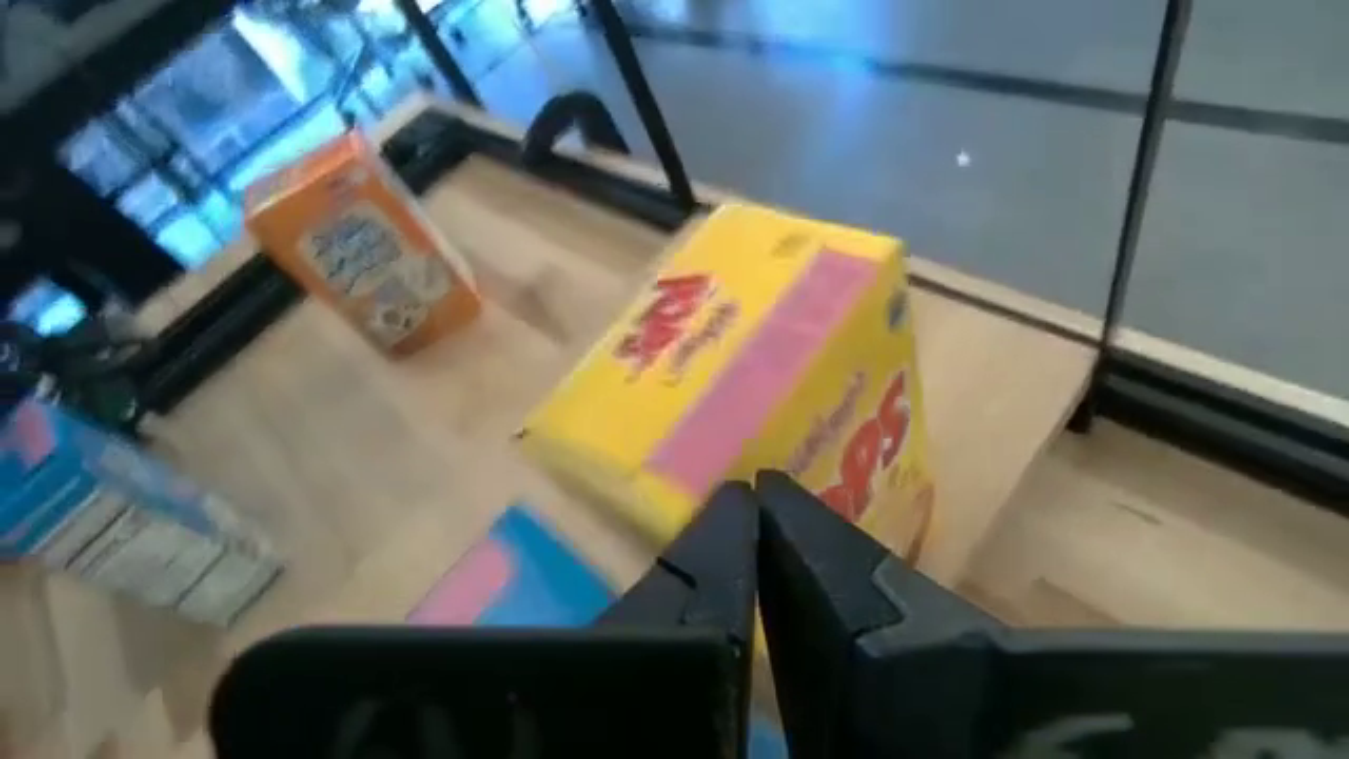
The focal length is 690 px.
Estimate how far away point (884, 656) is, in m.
0.05
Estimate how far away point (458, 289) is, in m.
0.43
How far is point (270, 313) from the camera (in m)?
0.53
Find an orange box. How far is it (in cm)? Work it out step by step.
Position in the image: (340, 224)
Endpoints: (291, 164), (432, 340)
Apparent size = √((432 - 291)² + (340 - 164)²) = 226 px
True size ≈ 12.6 cm
Depth = focal length × true size / apparent size = 690 × 12.6 / 226 = 38.5 cm
